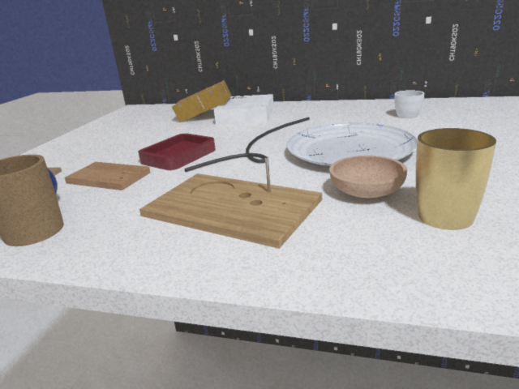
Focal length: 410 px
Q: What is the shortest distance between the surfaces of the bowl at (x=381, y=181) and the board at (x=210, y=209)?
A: 1.6 centimeters.
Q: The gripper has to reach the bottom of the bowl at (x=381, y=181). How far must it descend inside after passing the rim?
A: 2.2 centimeters.
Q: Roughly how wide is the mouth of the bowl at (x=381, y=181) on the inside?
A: 7.5 centimeters.
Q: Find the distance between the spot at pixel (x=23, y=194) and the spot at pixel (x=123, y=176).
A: 15.7 centimeters.
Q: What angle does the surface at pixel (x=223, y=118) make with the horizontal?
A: 90°.
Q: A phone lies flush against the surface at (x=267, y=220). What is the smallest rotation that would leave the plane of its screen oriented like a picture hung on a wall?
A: 90°.
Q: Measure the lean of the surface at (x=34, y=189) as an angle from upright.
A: 0°.
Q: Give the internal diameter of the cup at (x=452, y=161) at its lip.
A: 5.8 centimeters.
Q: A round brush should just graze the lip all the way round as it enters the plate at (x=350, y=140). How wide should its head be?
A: 17.8 centimeters.
